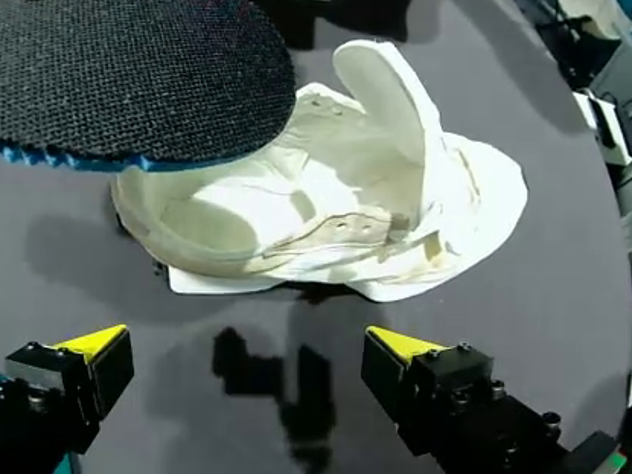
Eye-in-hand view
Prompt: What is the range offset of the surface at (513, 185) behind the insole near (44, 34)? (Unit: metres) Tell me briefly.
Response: I'd say 0.169 meters.

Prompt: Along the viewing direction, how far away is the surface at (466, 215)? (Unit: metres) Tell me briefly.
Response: It's roughly 0.177 meters from the lens.

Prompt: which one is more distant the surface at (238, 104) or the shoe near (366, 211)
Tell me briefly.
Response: The farther one is the shoe near (366, 211).

